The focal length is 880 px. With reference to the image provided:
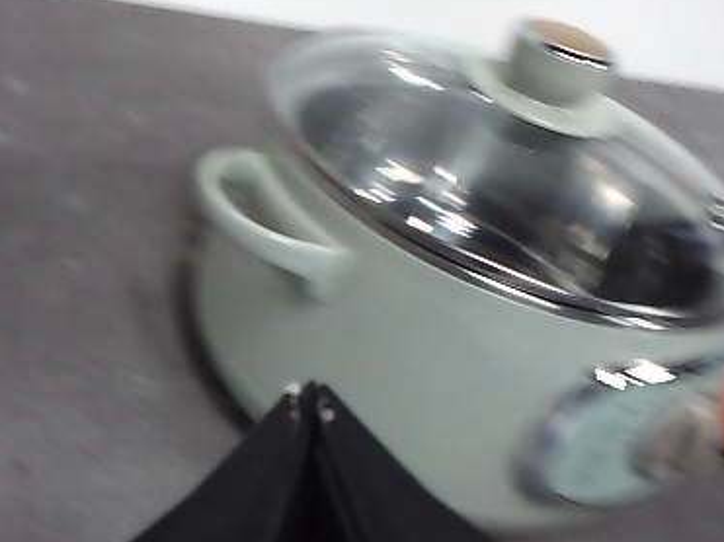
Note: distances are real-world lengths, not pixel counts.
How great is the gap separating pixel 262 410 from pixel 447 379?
8.9 centimetres

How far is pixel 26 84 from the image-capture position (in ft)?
1.968

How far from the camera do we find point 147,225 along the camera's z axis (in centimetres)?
51.3

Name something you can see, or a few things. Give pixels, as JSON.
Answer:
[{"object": "lid", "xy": [508, 178]}]

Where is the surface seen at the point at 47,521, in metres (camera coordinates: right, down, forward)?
(-0.119, 0.095, 0.333)

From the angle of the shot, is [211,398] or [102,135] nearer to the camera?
[211,398]

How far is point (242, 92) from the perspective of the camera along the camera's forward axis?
0.701 m

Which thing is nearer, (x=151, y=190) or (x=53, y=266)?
(x=53, y=266)

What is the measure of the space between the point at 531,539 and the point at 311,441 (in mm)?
323

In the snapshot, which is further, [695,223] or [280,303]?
[695,223]

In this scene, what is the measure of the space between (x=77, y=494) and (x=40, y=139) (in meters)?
0.280

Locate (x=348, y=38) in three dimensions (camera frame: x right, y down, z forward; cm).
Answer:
(-0.7, -11.9, 44.6)

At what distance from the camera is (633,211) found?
0.467m

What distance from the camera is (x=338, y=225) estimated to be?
322 mm

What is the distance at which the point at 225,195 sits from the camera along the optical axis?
36.4cm

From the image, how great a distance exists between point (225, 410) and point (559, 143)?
0.191 m

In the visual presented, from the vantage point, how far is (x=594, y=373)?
1.059 feet

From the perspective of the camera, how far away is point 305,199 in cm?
33.2
